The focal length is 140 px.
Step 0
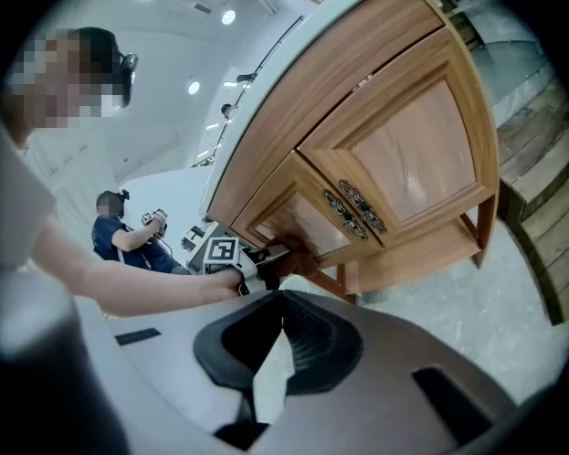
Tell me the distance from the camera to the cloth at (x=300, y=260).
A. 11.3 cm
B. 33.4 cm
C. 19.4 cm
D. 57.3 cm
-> B.
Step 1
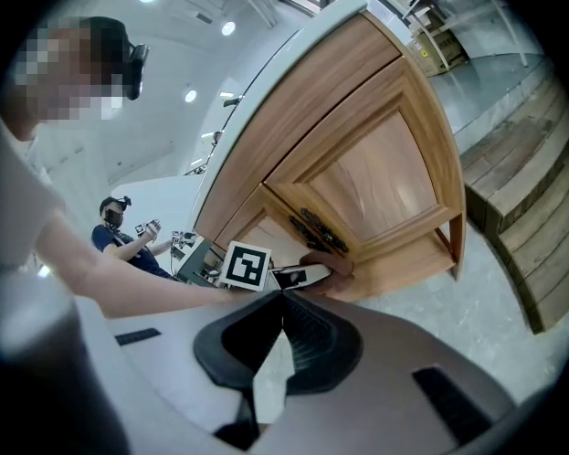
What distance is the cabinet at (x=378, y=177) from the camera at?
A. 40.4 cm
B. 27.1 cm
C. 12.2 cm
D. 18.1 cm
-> D.
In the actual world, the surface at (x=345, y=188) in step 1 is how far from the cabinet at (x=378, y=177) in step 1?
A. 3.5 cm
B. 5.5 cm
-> B.
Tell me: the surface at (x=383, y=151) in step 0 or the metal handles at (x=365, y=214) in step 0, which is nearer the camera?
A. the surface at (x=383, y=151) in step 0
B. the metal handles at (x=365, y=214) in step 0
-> A.
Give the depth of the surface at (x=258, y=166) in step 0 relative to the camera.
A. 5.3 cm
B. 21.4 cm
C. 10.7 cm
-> B.
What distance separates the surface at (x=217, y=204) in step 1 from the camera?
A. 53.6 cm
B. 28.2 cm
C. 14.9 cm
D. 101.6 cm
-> B.
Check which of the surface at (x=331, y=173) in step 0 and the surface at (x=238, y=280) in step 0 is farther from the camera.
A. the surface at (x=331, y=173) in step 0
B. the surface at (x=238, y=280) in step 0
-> B.
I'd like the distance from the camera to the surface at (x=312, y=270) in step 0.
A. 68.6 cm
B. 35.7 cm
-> B.
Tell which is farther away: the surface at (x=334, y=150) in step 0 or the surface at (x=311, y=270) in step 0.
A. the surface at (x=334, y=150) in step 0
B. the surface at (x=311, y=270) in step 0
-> B.
